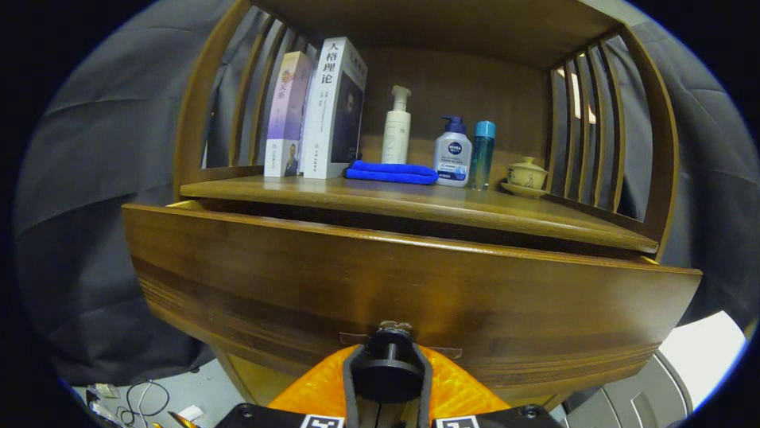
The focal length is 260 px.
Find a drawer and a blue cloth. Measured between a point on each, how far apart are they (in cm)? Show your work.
Drawer: pixel (556, 320), depth ≈ 13.1 cm
Blue cloth: pixel (385, 173), depth ≈ 36.2 cm
Offset across the image ≈ 20.5 cm
Depth offset = 36.2 - 13.1 = 23.1 cm
Straight-line distance = √(offset across the image² + depth offset²) = √(20.5² + 23.1²) = 30.9 cm
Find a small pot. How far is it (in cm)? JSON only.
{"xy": [527, 174], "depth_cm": 39.4}
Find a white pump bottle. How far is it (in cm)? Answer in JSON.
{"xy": [397, 121], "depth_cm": 39.1}
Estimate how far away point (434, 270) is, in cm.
12.9
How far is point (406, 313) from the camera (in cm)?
14.0
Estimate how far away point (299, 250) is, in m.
0.133
